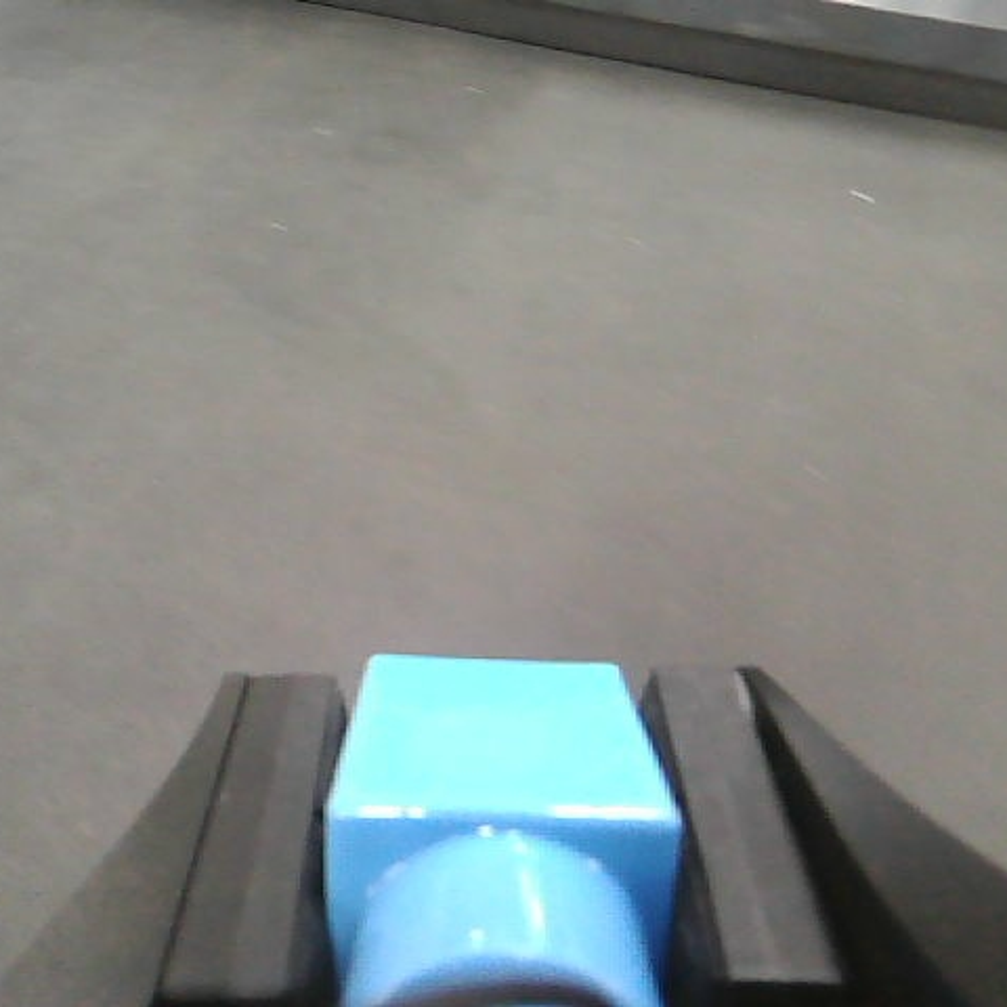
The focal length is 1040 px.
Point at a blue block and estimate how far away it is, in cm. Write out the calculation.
Position in the image: (504, 781)
Edge pixels: (328, 830), (680, 830)
Apparent span = 680 - 328 = 352 px
Real span ≈ 2.9 cm
Distance from the camera = focal length · real span / apparent span = 1040 · 2.9 / 352 = 8.6 cm
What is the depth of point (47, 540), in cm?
57.0
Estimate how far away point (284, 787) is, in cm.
9.1
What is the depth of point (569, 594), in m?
0.549
